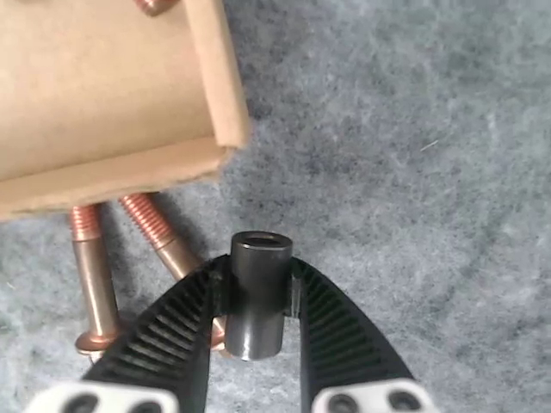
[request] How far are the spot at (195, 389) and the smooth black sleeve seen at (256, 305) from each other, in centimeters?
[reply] 3.4 cm.
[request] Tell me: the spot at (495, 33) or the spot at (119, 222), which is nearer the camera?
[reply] The spot at (495, 33).
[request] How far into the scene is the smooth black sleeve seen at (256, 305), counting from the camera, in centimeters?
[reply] 11.5 cm.
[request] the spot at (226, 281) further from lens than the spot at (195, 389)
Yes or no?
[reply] Yes.
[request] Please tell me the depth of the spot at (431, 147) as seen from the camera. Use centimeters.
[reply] 12.4 cm.
